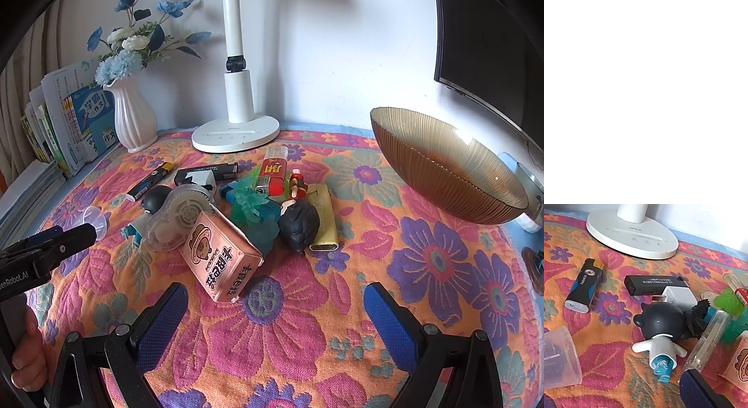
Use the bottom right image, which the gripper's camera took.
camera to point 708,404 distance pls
About 0.084 metres.

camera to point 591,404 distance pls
About 0.134 metres.

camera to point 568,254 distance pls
About 0.253 metres.

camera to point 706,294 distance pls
About 0.278 metres.

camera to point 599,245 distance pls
About 0.295 metres.

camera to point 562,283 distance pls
About 0.211 metres.

